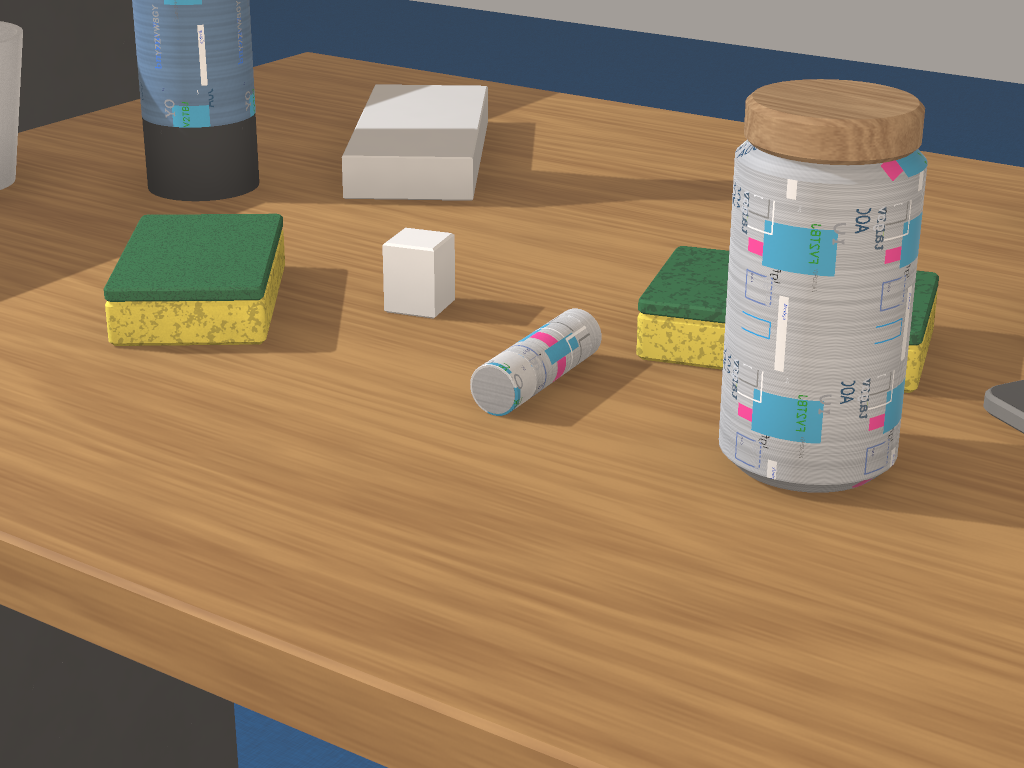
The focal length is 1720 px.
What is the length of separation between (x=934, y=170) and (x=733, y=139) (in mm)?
124

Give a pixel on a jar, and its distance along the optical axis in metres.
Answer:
(821, 282), 0.564 metres

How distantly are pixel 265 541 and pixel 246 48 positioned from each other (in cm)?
40.7

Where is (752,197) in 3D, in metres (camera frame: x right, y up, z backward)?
(0.080, 0.062, -0.569)

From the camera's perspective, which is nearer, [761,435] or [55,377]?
[761,435]

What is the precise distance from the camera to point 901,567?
0.552m

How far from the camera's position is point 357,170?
0.907 metres

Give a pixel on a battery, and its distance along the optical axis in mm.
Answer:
[535,362], 663 mm

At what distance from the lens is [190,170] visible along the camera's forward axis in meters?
0.903

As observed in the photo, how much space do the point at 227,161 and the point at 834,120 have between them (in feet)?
1.448

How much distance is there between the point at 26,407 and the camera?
66.5 centimetres

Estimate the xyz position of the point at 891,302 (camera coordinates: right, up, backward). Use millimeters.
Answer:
(127, 27, -573)

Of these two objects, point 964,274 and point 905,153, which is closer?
point 905,153

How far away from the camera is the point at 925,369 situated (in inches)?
27.68

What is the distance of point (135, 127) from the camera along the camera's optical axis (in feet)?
3.434

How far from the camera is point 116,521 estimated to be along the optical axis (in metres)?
0.579

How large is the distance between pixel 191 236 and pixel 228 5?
0.541 feet

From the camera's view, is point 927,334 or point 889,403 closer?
point 889,403

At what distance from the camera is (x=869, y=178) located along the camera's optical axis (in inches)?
21.72
